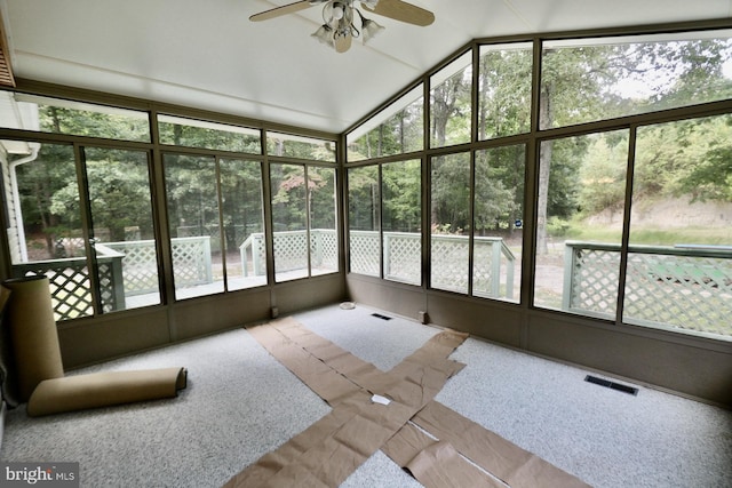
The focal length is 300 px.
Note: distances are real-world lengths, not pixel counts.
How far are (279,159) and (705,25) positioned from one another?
436 cm

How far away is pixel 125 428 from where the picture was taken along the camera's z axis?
2182 mm

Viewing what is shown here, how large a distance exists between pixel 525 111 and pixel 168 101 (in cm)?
389

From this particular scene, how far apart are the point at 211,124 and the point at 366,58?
6.84 ft

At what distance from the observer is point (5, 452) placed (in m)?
1.96

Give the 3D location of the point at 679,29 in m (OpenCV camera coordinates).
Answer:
(2.51, -1.72, 2.39)

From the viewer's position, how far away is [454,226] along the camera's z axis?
12.9 feet

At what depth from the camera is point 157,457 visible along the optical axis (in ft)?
6.28

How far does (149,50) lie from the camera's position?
8.41ft

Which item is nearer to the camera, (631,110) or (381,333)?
(631,110)

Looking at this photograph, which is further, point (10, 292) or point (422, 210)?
point (422, 210)

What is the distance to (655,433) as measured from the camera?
2.03 meters

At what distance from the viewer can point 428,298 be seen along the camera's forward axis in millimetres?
4039

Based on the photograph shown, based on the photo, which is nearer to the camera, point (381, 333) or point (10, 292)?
point (10, 292)

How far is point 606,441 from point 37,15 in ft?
15.9

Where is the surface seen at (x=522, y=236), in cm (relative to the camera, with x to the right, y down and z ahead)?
(168, -9, 323)

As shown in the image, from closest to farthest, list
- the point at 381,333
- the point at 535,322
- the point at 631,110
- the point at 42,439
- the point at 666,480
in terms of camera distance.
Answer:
the point at 666,480 → the point at 42,439 → the point at 631,110 → the point at 535,322 → the point at 381,333

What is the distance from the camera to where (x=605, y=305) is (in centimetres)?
306

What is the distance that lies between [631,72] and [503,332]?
2725 mm

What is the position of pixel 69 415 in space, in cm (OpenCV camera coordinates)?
(-230, 133, 233)

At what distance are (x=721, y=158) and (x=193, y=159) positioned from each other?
16.9 feet

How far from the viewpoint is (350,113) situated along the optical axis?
4.32m

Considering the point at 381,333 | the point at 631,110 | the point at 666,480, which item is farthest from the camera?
the point at 381,333
